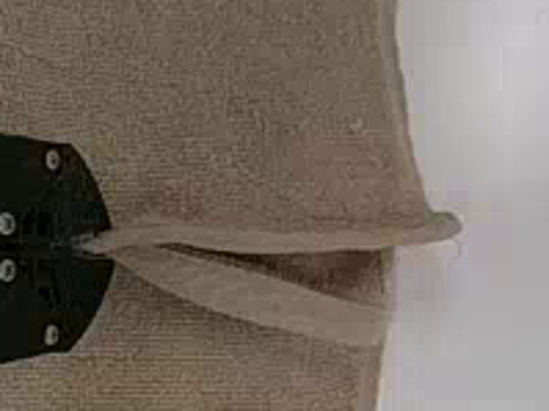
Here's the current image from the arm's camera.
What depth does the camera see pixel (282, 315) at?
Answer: about 219 mm
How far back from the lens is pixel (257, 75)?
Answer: about 241 mm
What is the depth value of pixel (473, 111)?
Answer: about 278 mm
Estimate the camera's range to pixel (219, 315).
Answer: about 221 mm
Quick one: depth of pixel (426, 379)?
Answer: about 248 mm
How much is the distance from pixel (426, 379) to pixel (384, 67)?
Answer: about 134 mm
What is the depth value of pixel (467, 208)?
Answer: about 268 mm
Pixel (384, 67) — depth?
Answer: about 256 mm
